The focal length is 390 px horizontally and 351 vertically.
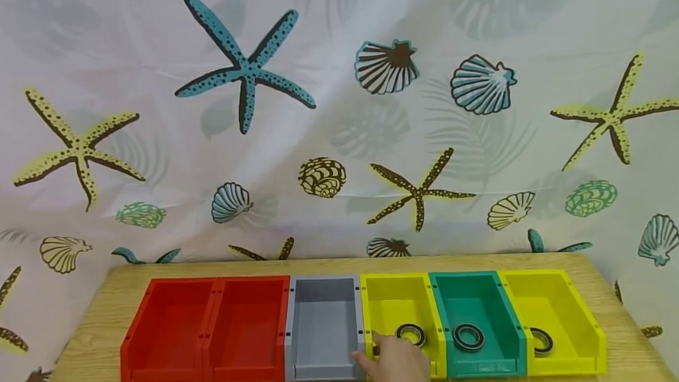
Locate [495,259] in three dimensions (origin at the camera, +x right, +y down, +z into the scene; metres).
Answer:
(0.329, 0.159, 0.831)

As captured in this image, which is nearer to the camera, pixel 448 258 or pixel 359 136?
pixel 359 136

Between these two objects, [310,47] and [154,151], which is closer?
[310,47]

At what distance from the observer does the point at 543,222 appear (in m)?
0.796

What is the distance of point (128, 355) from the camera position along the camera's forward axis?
1.940ft

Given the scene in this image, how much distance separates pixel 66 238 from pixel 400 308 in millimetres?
582

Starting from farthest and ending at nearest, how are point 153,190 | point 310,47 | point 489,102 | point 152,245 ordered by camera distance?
point 152,245 > point 153,190 > point 489,102 > point 310,47

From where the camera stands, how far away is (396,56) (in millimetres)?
518

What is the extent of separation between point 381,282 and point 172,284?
1.217 feet

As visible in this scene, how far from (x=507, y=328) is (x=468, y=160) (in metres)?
0.333

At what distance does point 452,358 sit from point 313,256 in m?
0.341

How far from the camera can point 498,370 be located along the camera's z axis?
60.4cm

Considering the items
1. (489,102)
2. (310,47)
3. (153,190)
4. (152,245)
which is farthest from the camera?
(152,245)

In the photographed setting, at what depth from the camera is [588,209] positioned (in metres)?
0.755

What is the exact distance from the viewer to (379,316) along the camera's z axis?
0.715 meters

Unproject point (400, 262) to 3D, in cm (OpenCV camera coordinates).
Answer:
(12.7, 16.5, 82.0)

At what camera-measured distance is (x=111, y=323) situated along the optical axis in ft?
2.320

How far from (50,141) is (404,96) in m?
0.497

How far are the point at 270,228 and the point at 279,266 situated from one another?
0.299ft

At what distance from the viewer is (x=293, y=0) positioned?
48.1cm

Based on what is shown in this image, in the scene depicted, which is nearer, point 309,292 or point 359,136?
point 359,136

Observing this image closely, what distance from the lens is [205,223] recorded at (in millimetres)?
755

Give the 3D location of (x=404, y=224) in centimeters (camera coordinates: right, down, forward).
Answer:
(12.6, 7.1, 75.6)
